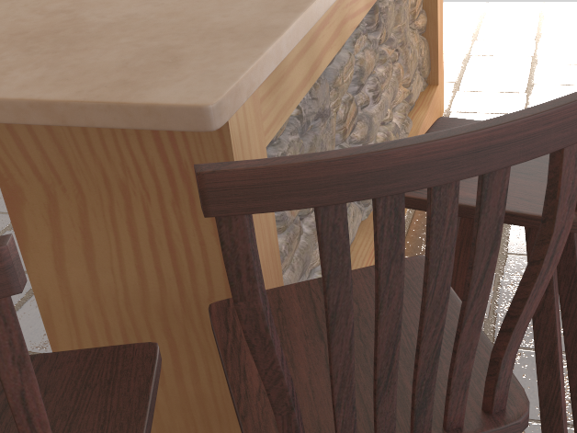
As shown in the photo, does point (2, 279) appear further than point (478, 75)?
No

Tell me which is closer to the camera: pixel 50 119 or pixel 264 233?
pixel 50 119

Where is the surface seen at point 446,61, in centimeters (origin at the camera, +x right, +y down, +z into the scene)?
(91, -89, 465)

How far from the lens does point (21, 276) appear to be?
69 cm

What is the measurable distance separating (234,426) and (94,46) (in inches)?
37.6

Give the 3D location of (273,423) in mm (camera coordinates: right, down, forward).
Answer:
(-20, 280, 1108)

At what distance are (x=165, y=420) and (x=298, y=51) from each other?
910 millimetres

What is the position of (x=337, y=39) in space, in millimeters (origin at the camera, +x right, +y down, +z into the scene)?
(127, -456, 2099)

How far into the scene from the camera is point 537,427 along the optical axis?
218cm

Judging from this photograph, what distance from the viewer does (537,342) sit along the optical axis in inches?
67.3

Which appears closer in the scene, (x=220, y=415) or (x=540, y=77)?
(x=220, y=415)

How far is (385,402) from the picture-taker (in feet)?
3.23

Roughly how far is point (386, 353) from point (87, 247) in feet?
3.18

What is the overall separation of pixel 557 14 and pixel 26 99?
4698mm

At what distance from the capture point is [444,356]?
119 cm

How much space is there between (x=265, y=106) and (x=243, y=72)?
489 millimetres

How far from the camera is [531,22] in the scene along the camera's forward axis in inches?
200

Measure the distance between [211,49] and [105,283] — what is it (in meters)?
0.71

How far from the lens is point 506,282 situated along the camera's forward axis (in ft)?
9.04

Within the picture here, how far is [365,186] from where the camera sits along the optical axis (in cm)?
76

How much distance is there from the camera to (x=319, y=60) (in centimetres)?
196

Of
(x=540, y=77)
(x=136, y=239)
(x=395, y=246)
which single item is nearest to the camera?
(x=395, y=246)

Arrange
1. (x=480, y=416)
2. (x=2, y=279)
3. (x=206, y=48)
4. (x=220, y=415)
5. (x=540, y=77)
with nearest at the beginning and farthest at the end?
1. (x=2, y=279)
2. (x=480, y=416)
3. (x=206, y=48)
4. (x=220, y=415)
5. (x=540, y=77)
